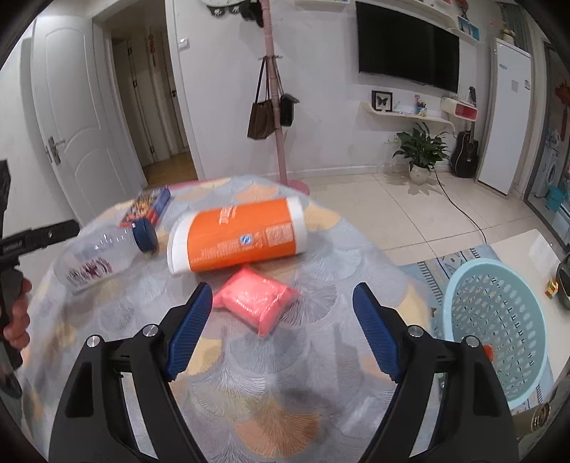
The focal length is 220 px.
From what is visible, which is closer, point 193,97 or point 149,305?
point 149,305

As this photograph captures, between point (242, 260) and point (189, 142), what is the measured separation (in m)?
1.702

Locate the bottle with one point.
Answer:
(96, 256)

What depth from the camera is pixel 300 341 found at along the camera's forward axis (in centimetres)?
14.6

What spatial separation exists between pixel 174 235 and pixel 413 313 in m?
0.207

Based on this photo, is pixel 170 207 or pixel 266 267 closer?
pixel 266 267

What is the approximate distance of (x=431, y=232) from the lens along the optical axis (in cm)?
122.4

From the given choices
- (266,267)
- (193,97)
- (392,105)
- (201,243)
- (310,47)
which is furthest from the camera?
(392,105)

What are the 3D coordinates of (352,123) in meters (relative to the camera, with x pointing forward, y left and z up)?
(1.538, -0.542, 0.859)

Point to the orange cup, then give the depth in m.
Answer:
(238, 234), 0.168 m

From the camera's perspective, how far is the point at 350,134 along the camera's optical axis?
1598 mm

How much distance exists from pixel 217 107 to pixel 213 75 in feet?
0.856

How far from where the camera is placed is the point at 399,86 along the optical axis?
1.318 metres

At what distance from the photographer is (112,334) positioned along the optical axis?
0.149m

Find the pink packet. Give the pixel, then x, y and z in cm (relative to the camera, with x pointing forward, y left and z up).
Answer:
(257, 299), at (14.8, 1.9, -4.7)

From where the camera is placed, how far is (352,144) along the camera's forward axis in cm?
165.5

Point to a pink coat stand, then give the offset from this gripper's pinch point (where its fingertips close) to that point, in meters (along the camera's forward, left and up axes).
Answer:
[274, 106], offset (1.071, 0.063, 0.810)

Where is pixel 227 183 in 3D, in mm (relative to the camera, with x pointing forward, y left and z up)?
(319, 87, 74)

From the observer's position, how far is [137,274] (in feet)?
0.670

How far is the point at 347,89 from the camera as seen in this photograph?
53.27 inches

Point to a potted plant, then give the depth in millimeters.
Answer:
(420, 150), 1425 millimeters

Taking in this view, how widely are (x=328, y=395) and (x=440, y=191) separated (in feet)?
6.704

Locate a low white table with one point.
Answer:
(527, 245)
